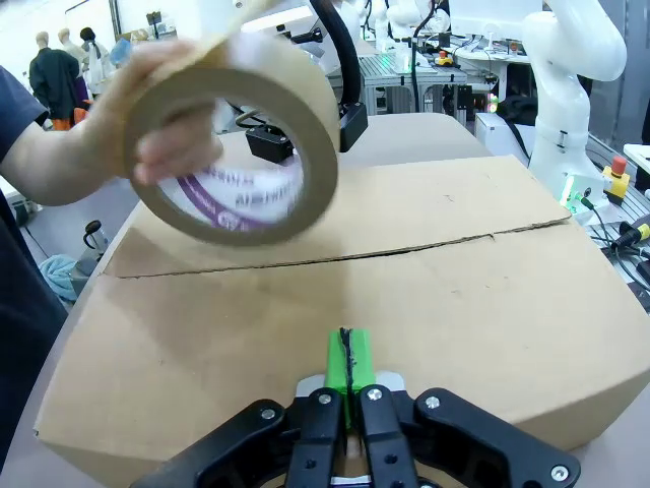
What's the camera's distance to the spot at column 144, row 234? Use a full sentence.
The camera depth at the spot at column 144, row 234 is 27.6cm.
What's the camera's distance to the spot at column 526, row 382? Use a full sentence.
The camera depth at the spot at column 526, row 382 is 13.5cm.
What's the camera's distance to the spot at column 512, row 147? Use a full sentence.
The camera depth at the spot at column 512, row 147 is 176.5cm.
